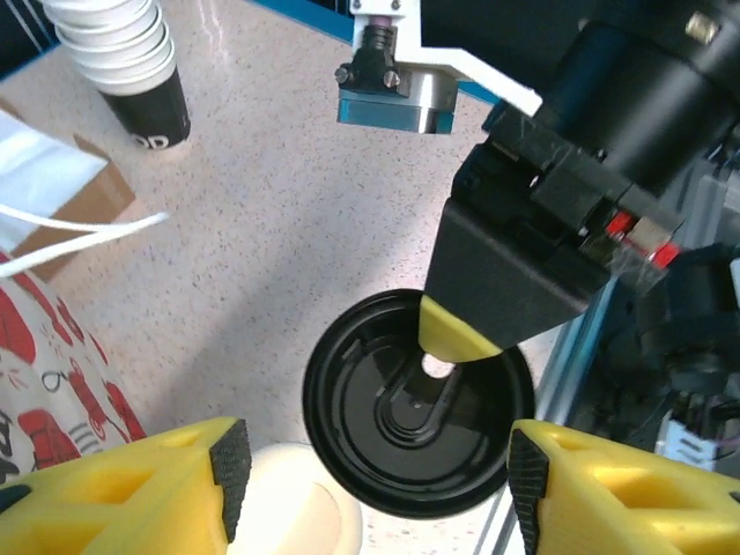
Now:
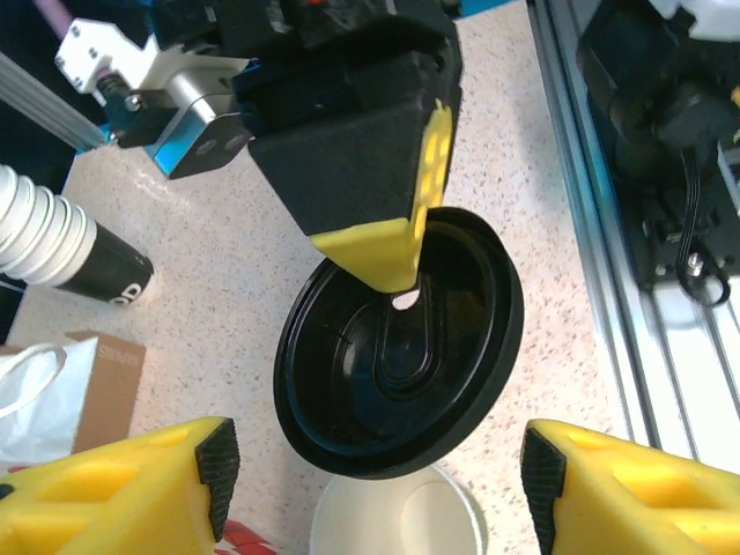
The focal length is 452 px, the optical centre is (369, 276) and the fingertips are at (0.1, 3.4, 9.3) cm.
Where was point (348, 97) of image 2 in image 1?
[542, 249]
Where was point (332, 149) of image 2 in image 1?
[503, 273]
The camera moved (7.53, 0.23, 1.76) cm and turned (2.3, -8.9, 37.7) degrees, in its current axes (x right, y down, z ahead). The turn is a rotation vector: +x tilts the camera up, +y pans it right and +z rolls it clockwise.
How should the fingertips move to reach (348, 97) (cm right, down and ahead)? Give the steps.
In image 1: (542, 249)
Lens distortion: small
Corrected for the turn = (542, 249) rotated by (-2.3, 8.9, -37.7) degrees = (570, 135)
Parallax in x = 570 − 348 = 222 px
Pixels from centre = 570 − 369 = 201 px
Depth = (focal length × move right − pixels from centre × move ahead) ÷ parallax = (452 × 7.53 − 201 × 1.76) ÷ 222 = (3403.56 − 353.76) ÷ 222 = 3049.8 ÷ 222 = 13.7 cm
Right of the camera = (x − centre x) × depth ÷ focal length = (348 − 369) × 13.7 ÷ 452 = -0.6 cm
Down from the camera = (y − centre y) × depth ÷ focal length = (97 − 276) × 13.7 ÷ 452 = -5.4 cm
Offset = (right, down, depth) − fingertips = (-0.6, -5.4, 13.7) − (0.1, 3.4, 9.3) = (-0.7, -8.8, 4.4) cm
Would the fingertips close on that exact spot? no
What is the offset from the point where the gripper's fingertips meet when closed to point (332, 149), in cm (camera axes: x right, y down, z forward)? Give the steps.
In image 1: (503, 273)
Lens distortion: small
Corrected for the turn = (503, 273) rotated by (-2.3, 8.9, -37.7) degrees = (552, 181)
Parallax in x = 552 − 332 = 220 px
Pixels from centre = 552 − 369 = 183 px
Depth = (focal length × move right − pixels from centre × move ahead) ÷ parallax = (452 × 7.53 − 183 × 1.76) ÷ 220 = (3403.56 − 322.08) ÷ 220 = 3081.48 ÷ 220 = 14.0 cm
Right of the camera = (x − centre x) × depth ÷ focal length = (332 − 369) × 14.0 ÷ 452 = -1.1 cm
Down from the camera = (y − centre y) × depth ÷ focal length = (149 − 276) × 14.0 ÷ 452 = -3.9 cm
Offset = (right, down, depth) − fingertips = (-1.1, -3.9, 14.0) − (0.1, 3.4, 9.3) = (-1.2, -7.3, 4.7) cm
Would the fingertips close on that exact spot? no
